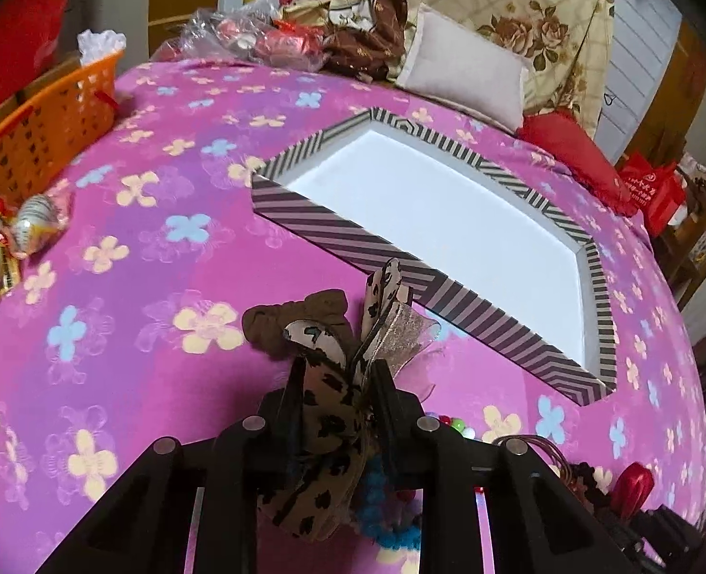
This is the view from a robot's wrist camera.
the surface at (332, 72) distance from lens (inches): 26.0
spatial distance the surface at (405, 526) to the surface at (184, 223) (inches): 9.8
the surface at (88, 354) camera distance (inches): 5.0
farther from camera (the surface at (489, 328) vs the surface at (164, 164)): surface at (164, 164)
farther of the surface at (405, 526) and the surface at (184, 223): surface at (184, 223)
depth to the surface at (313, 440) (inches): 3.6
